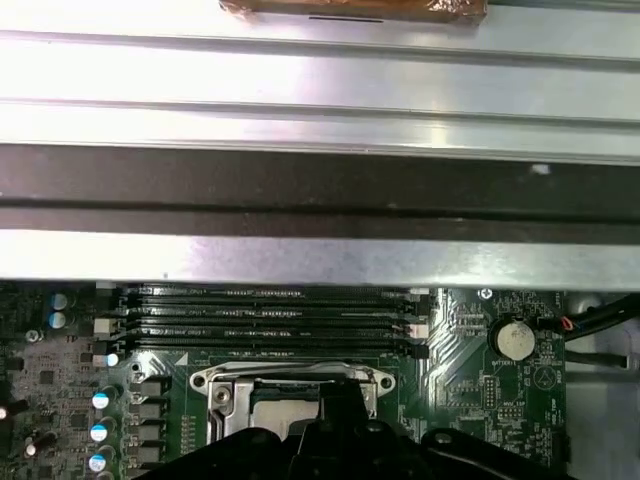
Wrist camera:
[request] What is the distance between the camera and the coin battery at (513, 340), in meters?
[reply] Estimated at 0.201 meters.
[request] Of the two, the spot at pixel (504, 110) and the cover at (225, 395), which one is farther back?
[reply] I think the spot at pixel (504, 110).
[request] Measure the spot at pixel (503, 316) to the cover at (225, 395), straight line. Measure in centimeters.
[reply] Roughly 14.8 centimeters.
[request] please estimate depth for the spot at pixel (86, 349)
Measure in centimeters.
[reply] Somewhere near 19.5 centimeters.
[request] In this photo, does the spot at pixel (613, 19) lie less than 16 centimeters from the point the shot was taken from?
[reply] no
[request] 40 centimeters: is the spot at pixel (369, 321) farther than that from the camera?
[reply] no
